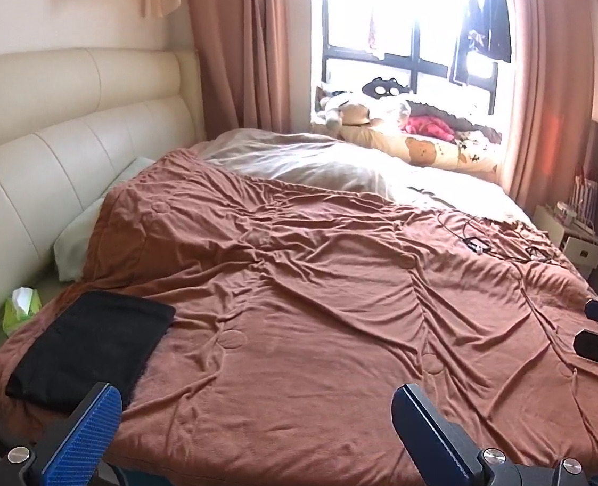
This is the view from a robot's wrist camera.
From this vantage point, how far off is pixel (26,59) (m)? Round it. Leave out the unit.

0.58

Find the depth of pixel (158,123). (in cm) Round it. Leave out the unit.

130

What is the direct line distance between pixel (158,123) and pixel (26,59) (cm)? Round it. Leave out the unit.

73

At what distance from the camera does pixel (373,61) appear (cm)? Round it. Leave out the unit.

212

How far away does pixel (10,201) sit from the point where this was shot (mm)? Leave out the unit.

540

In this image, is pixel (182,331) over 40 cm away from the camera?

Yes.

